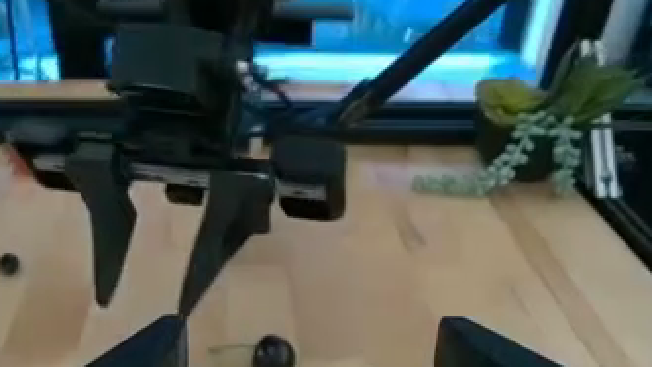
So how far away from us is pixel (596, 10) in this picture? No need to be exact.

roughly 64 centimetres

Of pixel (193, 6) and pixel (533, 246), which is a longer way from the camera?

pixel (533, 246)

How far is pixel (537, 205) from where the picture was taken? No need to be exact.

roughly 59 centimetres

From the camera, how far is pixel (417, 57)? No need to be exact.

roughly 64 centimetres

